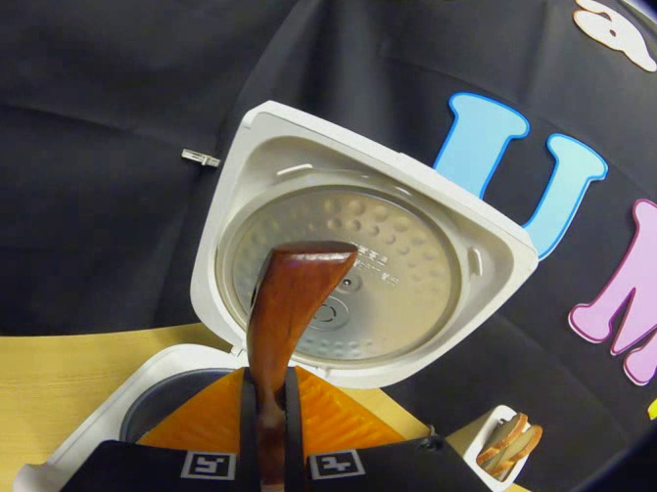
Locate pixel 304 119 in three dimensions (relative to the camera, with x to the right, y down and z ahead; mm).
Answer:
(-13, -90, 186)

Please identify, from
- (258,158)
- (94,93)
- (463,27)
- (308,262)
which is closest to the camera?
(308,262)

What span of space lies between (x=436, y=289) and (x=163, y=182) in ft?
2.324

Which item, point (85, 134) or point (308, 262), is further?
point (85, 134)

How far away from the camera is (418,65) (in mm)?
527

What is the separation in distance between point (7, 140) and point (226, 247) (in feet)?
2.591

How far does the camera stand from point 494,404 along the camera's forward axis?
0.520 meters

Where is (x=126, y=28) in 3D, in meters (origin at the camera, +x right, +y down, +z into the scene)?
(-0.484, -0.642, 0.498)

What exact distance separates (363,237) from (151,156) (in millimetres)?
687

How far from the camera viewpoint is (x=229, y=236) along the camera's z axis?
0.763ft

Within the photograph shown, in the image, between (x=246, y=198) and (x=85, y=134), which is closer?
(x=246, y=198)

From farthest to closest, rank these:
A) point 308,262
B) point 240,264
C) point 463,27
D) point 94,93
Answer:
point 94,93, point 463,27, point 240,264, point 308,262

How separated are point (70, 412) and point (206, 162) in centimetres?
66.0

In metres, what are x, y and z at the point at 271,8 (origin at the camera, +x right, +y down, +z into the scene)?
(-0.100, -0.647, 0.545)

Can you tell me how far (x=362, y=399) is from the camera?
0.528 meters

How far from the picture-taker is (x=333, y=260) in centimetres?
10.0

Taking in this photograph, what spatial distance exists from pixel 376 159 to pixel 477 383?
60.3 cm

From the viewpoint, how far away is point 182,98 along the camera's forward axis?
642mm

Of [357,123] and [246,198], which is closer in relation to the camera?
[246,198]

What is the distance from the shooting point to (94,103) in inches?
23.00

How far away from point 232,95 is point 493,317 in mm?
813

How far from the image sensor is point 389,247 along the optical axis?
8.93 inches

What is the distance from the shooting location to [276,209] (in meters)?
0.221
